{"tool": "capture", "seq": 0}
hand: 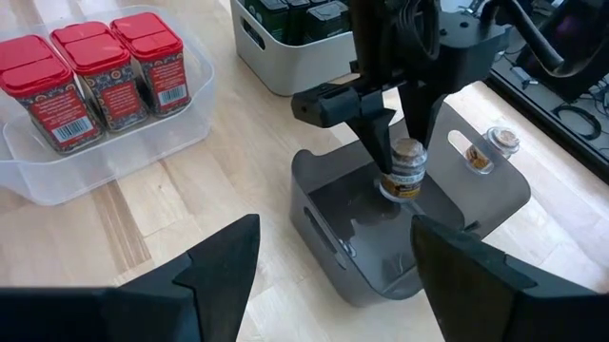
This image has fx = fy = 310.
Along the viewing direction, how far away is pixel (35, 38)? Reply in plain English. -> Maybe 26.5 centimetres.
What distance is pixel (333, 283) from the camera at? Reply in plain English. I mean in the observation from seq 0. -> About 28.0 centimetres from the camera.
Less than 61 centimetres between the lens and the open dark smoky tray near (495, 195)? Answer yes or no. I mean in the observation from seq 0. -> yes
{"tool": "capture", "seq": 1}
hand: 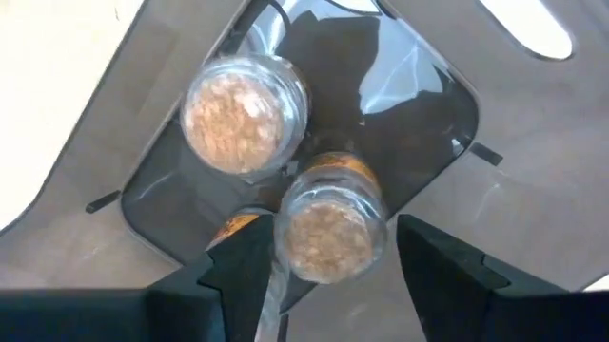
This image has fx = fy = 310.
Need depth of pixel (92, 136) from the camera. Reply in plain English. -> Depth: 16.6 centimetres.
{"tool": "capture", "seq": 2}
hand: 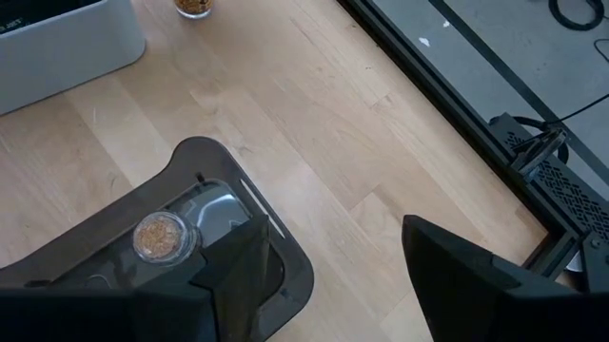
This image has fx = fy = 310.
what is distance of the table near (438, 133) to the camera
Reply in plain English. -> I'd say 33.7 centimetres.
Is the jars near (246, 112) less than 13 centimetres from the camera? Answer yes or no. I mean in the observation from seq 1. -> yes
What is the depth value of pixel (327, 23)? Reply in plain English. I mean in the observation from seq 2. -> The depth is 35.4 centimetres.
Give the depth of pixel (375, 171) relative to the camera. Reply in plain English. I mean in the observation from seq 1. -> Close to 15.8 centimetres.
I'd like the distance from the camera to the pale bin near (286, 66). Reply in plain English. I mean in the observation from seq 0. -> Roughly 35.7 centimetres.
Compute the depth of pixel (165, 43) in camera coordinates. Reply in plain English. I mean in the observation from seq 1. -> It's 14.7 centimetres away.
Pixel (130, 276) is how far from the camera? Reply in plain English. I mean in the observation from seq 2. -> I'd say 25.3 centimetres.
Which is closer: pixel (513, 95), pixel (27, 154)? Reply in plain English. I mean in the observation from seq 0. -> The nearer one is pixel (27, 154).
